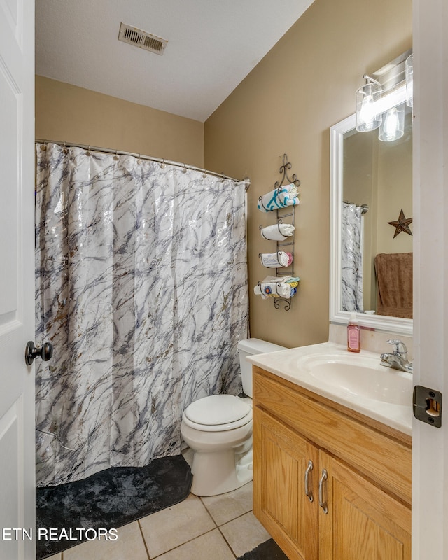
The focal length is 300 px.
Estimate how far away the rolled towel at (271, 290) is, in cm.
179.8
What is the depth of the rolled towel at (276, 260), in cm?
182.3
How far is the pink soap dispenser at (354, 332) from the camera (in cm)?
137.4
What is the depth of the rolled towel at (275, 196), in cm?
175.4
